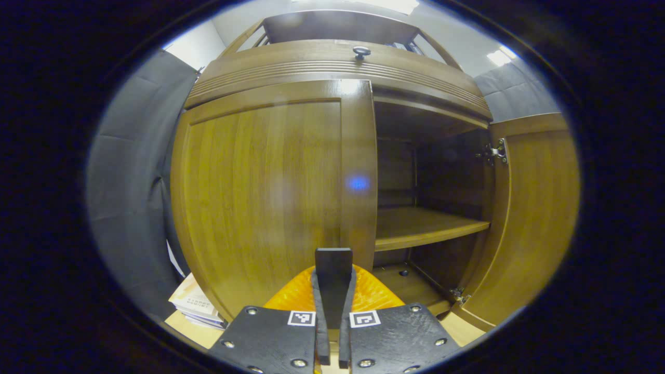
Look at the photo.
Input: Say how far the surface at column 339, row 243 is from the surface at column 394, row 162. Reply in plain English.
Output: The distance from the surface at column 339, row 243 to the surface at column 394, row 162 is 49.6 centimeters.
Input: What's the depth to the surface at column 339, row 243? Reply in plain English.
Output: Seen from the camera, the surface at column 339, row 243 lies at a depth of 16.4 centimeters.
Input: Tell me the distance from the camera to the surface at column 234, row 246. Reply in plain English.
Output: The camera is separated from the surface at column 234, row 246 by 16.3 centimeters.
